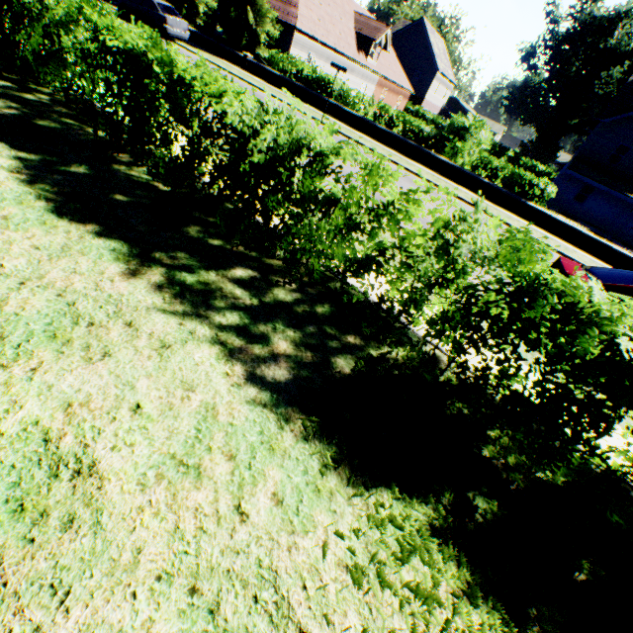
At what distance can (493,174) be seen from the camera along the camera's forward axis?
1656 cm

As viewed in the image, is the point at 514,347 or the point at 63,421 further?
the point at 514,347

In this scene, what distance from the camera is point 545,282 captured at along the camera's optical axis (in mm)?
2580

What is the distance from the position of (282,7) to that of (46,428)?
3162 cm

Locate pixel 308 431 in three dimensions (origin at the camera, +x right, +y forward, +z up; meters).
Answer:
(-0.07, 2.75, -1.00)

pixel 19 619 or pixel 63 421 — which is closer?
pixel 19 619

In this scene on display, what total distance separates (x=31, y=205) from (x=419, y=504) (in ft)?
16.8

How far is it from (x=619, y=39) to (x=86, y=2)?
251 feet

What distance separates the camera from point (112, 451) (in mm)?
2117

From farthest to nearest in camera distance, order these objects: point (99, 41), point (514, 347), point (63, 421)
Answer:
point (99, 41), point (514, 347), point (63, 421)

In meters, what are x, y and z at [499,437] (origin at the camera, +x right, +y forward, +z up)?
(1.75, 3.01, -1.15)

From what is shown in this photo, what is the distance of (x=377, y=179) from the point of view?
4051 mm

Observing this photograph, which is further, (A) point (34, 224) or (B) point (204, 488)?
(A) point (34, 224)

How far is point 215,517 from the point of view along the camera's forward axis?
2043 mm

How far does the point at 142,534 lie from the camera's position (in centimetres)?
186

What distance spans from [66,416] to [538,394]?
381cm

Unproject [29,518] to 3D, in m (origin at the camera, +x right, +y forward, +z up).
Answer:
(-1.58, 1.74, -1.11)

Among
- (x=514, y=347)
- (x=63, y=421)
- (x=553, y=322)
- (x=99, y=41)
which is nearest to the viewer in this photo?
(x=63, y=421)

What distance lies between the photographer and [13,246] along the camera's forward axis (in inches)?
123

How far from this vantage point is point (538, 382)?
2.85m

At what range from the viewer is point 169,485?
2090 millimetres

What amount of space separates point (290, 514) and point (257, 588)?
44cm

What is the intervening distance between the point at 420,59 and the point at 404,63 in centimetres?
243
